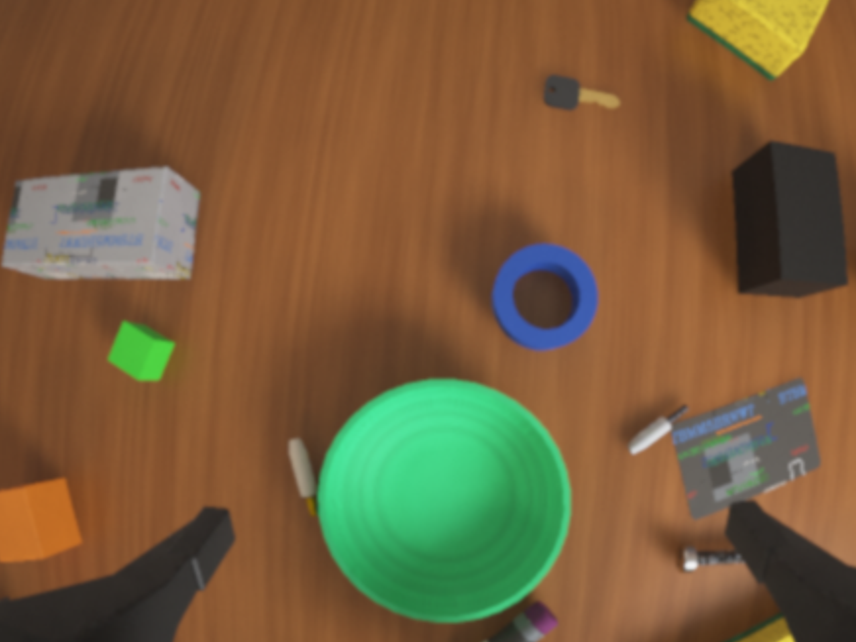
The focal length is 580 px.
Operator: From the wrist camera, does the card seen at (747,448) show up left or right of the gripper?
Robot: Right.
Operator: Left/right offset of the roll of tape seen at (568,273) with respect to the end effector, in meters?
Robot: Right by 0.043 m.
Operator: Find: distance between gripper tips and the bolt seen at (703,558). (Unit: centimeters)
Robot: Approx. 21.1 cm.
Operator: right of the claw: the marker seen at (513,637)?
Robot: Yes.
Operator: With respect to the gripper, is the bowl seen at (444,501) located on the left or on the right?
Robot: Left.
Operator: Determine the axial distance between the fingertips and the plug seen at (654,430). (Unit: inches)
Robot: Approx. 6.3 in.
